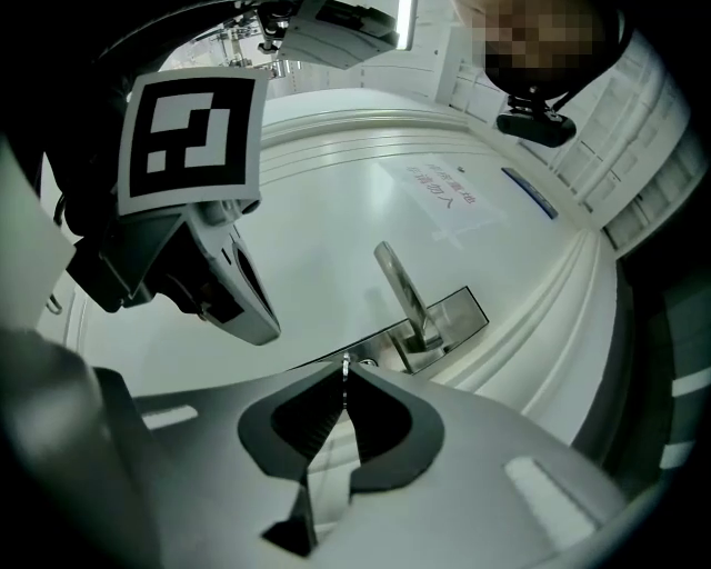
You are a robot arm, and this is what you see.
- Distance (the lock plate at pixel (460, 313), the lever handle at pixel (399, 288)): 124 millimetres.
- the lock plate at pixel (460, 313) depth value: 224 millimetres.
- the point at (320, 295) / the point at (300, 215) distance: 181 millimetres.
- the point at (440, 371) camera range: 182 millimetres.
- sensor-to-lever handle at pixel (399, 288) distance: 181 millimetres.
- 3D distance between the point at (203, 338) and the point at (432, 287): 368 millimetres.
